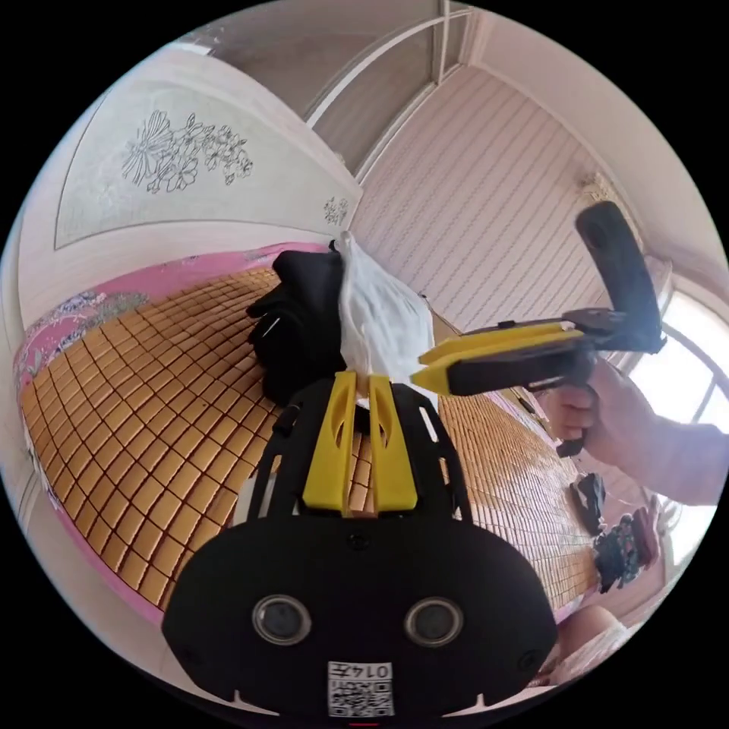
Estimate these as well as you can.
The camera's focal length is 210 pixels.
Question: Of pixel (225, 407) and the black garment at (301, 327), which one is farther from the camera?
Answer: It would be pixel (225, 407).

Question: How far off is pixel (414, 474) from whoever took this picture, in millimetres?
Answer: About 68 millimeters.

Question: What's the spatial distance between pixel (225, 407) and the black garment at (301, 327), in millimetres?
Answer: They're about 130 millimeters apart.

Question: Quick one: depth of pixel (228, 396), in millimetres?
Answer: Close to 210 millimeters.

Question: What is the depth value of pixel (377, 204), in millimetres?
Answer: The camera is 1078 millimeters from pixel (377, 204).

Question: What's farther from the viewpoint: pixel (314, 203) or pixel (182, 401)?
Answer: The farther one is pixel (314, 203).

